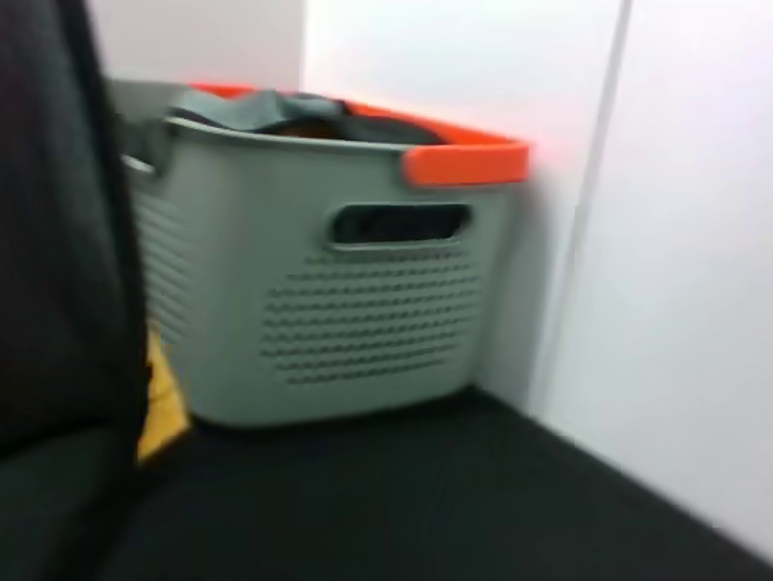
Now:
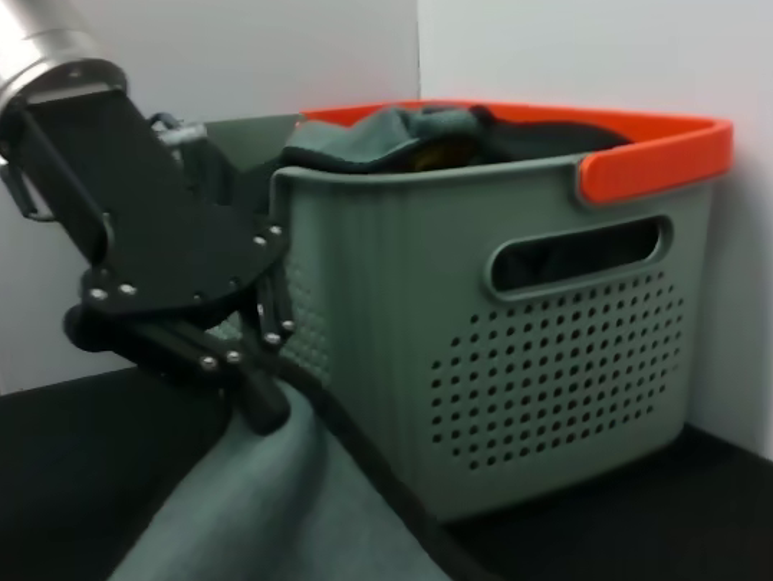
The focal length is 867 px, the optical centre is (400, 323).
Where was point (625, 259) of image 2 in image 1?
[434, 235]
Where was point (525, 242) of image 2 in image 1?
[357, 206]
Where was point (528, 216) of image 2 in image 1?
[360, 186]
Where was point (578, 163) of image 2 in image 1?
[405, 151]
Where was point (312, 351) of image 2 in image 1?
[176, 273]
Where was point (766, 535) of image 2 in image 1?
[507, 461]
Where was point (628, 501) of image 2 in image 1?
[412, 429]
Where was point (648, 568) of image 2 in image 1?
[414, 472]
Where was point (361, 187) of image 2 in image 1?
[231, 138]
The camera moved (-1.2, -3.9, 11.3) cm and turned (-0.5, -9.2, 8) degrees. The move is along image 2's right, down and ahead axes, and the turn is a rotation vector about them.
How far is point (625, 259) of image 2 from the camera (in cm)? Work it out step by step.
Same point in image 1: (434, 235)
Lens distortion: small
Corrected for the turn = (434, 235) rotated by (0.5, 9.2, -8) degrees = (562, 212)
Shift in x = 562 - 625 = -63 px
Pixels from centre = 562 - 400 = 162 px
Depth = (focal length * move right - pixels from centre * move ahead) / shift = (867 * (-1.2) - 162 * 11.3) / (-63) = (-1040.4 - 1830.6) / (-63) = -2871 / (-63) = 45.6 cm
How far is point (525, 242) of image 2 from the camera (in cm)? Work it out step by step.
Same point in image 1: (357, 206)
Lens distortion: small
Corrected for the turn = (357, 206) rotated by (0.5, 9.2, -8) degrees = (480, 195)
Shift in y = 195 - 242 = -47 px
Pixels from centre = 195 - 323 = -128 px
Depth = (focal length * move down - pixels from centre * move ahead) / shift = (867 * (-3.9) - (-128) * 11.3) / (-47) = (-3381.3 - (-1446.4)) / (-47) = -1934.9 / (-47) = 41.2 cm
